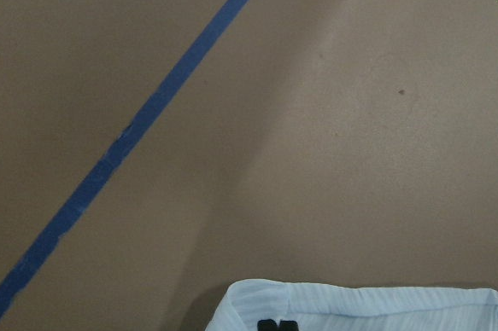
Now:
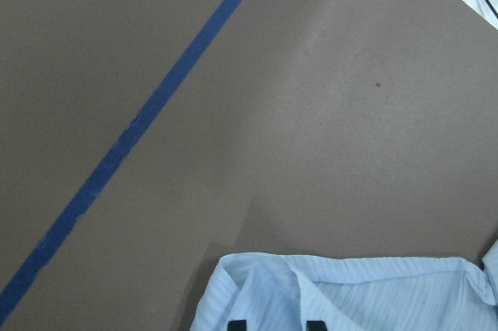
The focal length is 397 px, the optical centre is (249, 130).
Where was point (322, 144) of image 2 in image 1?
[337, 158]
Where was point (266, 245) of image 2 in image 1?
[270, 271]
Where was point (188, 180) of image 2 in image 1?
[185, 196]
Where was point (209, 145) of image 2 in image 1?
[210, 157]
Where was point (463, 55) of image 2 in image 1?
out of view
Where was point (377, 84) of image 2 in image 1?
[401, 92]
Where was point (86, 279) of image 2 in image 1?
[68, 305]
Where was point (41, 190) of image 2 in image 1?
[21, 205]
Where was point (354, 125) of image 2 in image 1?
[374, 137]
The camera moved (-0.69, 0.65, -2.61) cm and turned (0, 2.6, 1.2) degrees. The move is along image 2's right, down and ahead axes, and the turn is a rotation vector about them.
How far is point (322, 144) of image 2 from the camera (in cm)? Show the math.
In image 1: (337, 158)
Lens distortion: small
Corrected for the turn = (337, 158) rotated by (0, -2.6, -1.2) degrees = (319, 156)
Parallax in y = 156 - 144 = 12 px
Pixels from centre = 156 - 130 = 26 px
Depth = (focal length * move down - pixels from centre * move ahead) / parallax = (397 * 0.65 - 26 * (-2.61)) / 12 = (258.05 - (-67.86)) / 12 = 325.91 / 12 = 27.2 cm
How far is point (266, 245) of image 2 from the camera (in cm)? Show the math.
In image 1: (270, 271)
Lens distortion: small
Corrected for the turn = (270, 271) rotated by (0, -2.6, -1.2) degrees = (255, 271)
Parallax in y = 271 - 245 = 26 px
Pixels from centre = 271 - 130 = 141 px
Depth = (focal length * move down - pixels from centre * move ahead) / parallax = (397 * 0.65 - 141 * (-2.61)) / 26 = (258.05 - (-368.01)) / 26 = 626.06 / 26 = 24.1 cm
